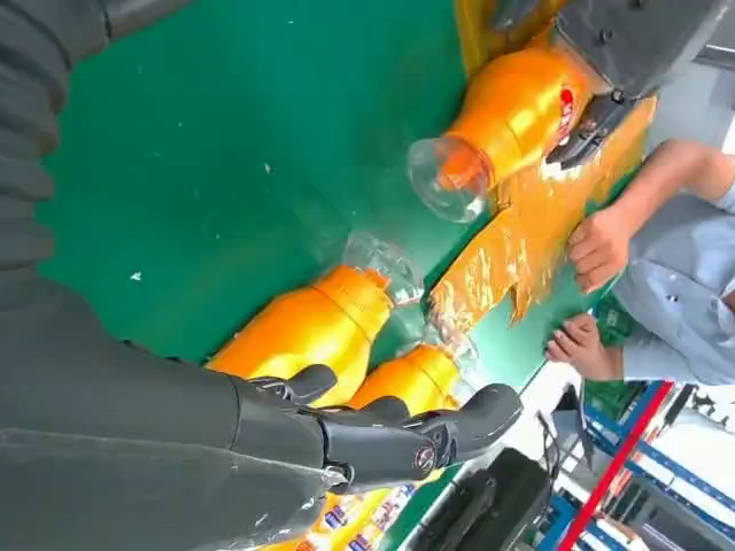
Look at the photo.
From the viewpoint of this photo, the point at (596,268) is 0.63 meters away.
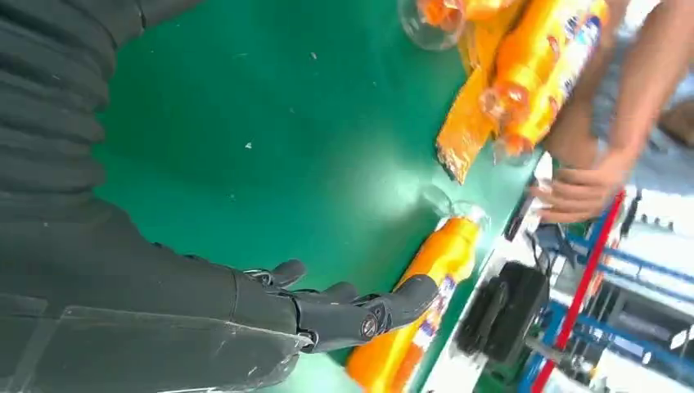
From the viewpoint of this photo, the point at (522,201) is 0.80 meters away.
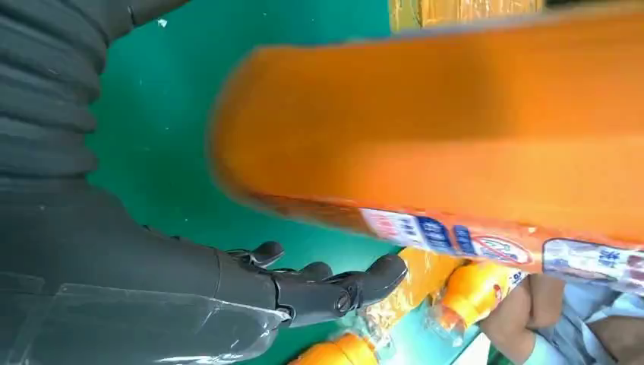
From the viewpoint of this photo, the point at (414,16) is 0.27 meters away.
